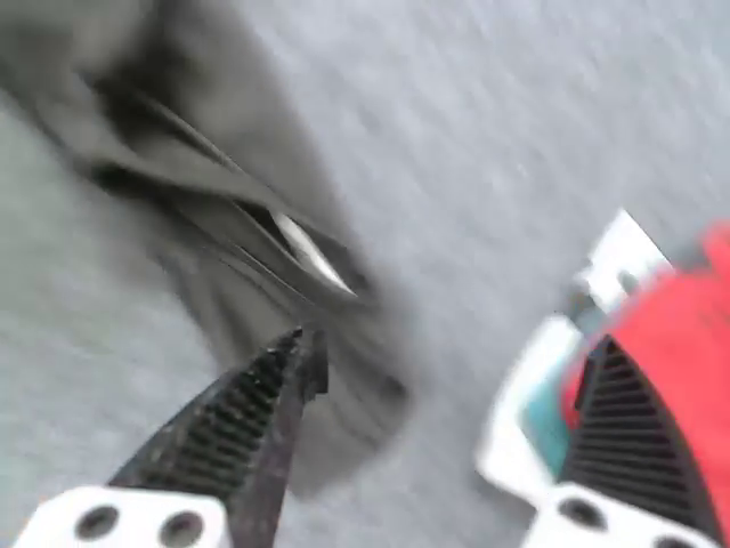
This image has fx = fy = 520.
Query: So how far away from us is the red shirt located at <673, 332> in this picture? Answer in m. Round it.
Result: 0.23 metres.
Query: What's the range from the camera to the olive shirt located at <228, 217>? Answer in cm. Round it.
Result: That's 23 centimetres.
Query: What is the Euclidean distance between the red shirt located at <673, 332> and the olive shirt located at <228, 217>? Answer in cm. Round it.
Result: Best guess: 20 centimetres.
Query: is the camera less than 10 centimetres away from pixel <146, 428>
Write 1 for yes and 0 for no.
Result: 0
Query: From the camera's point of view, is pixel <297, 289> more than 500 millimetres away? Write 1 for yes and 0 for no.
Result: 0
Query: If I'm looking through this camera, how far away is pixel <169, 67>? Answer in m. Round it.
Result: Around 0.23 metres.
